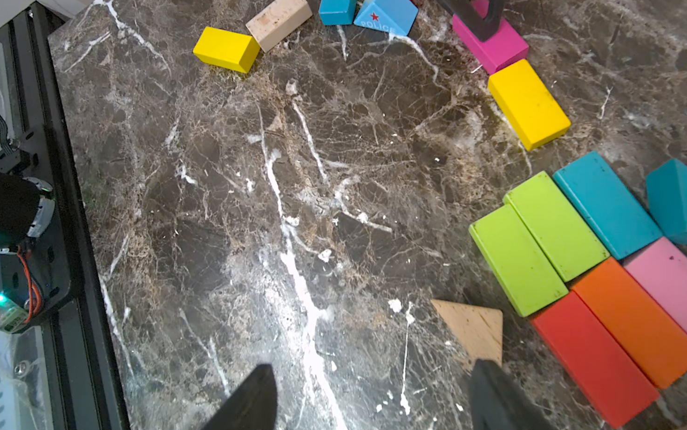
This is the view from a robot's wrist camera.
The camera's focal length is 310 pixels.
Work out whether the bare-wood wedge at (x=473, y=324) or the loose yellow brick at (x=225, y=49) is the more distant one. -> loose yellow brick
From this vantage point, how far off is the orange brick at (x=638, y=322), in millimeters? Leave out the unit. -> 160
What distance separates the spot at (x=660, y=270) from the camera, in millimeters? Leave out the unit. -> 161
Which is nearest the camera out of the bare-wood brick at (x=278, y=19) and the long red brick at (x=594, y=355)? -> long red brick
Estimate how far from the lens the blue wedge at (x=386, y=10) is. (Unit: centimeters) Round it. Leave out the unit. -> 26
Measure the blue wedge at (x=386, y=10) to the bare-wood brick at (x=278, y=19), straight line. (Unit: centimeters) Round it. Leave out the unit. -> 11
